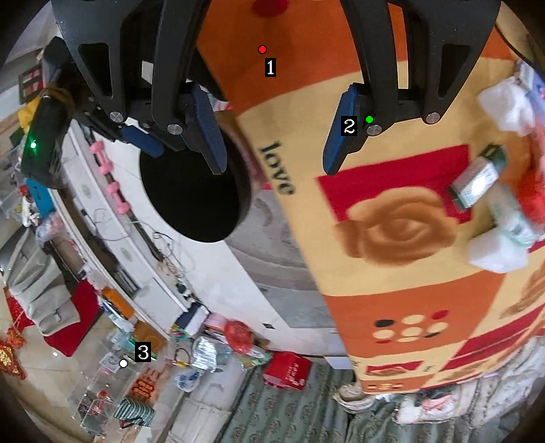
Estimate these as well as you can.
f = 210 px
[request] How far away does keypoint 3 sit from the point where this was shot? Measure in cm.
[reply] Looks like 108 centimetres.
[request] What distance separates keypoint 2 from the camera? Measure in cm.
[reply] Roughly 7 centimetres from the viewpoint.
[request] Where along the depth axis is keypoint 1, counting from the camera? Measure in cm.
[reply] Depth: 14 centimetres.
